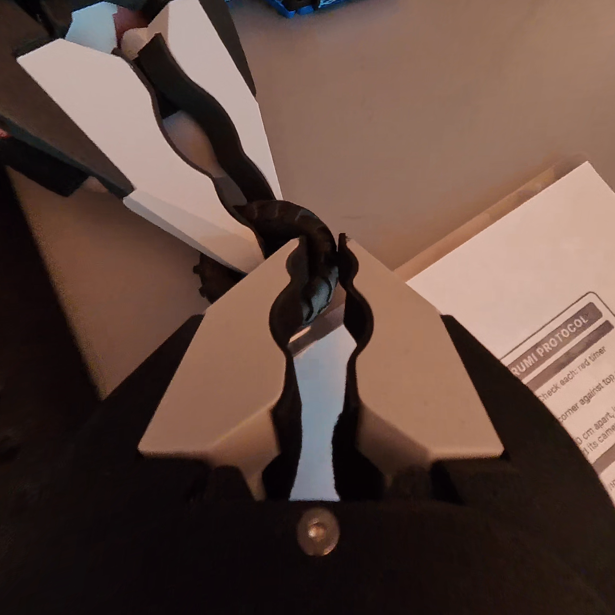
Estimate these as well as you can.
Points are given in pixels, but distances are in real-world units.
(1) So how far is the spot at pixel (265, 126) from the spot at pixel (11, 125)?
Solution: That's roughly 12.4 cm.
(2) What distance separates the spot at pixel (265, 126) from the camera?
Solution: Somewhere near 19.3 cm.
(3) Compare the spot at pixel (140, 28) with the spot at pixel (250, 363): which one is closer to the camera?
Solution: The spot at pixel (250, 363) is nearer the lens.
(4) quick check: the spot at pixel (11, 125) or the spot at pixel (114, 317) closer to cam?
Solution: The spot at pixel (11, 125) is closer.
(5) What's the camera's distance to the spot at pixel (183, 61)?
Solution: It's roughly 12.2 cm from the lens.
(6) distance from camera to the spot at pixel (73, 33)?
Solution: Approximately 11.2 cm.
